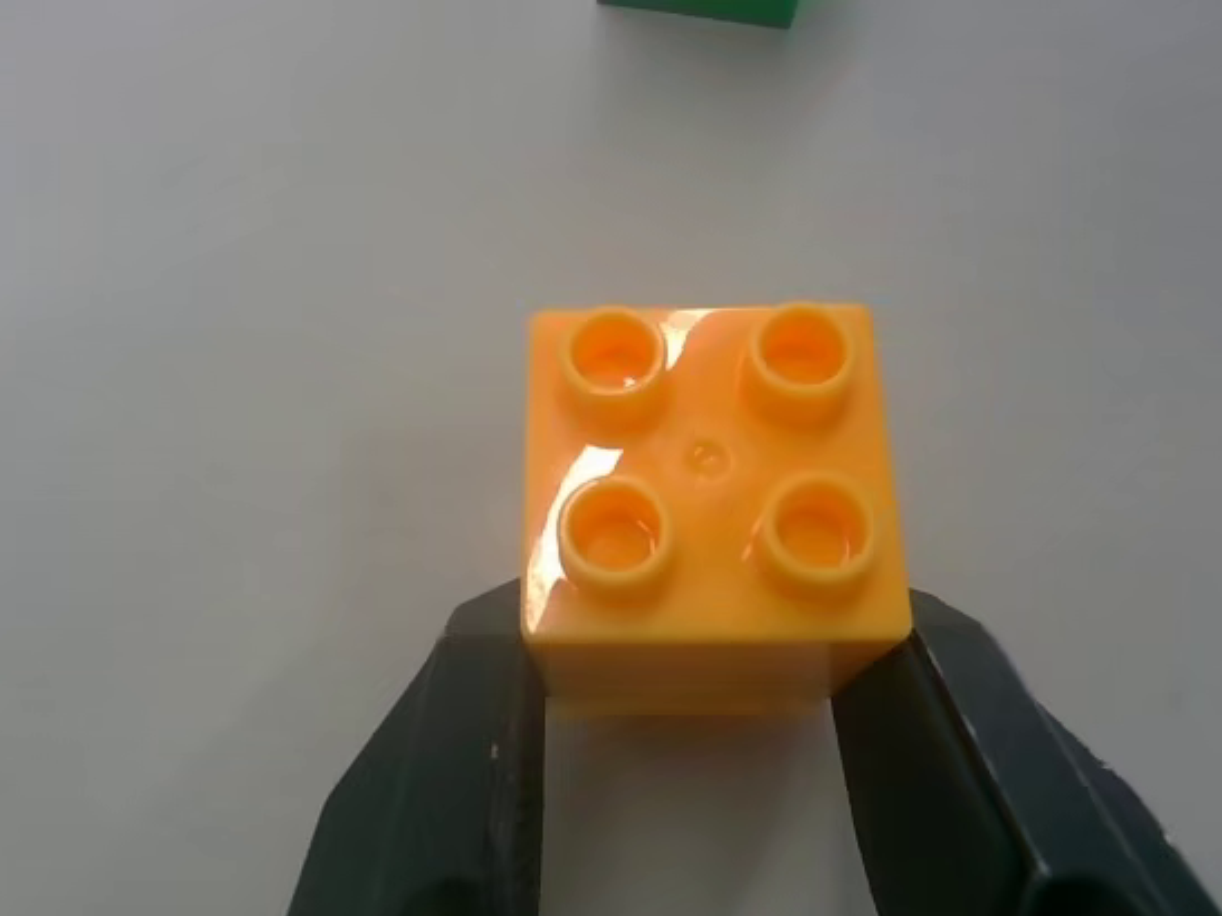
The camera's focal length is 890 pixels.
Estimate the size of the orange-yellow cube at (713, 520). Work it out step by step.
Physical span ≈ 4.1 cm
Opposite edges: (708, 309), (718, 708)
Span in pixels = √((718 - 708)² + (708 - 309)²) = 399 px
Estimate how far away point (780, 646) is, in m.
0.078
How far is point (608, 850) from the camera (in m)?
0.093
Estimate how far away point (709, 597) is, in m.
0.078
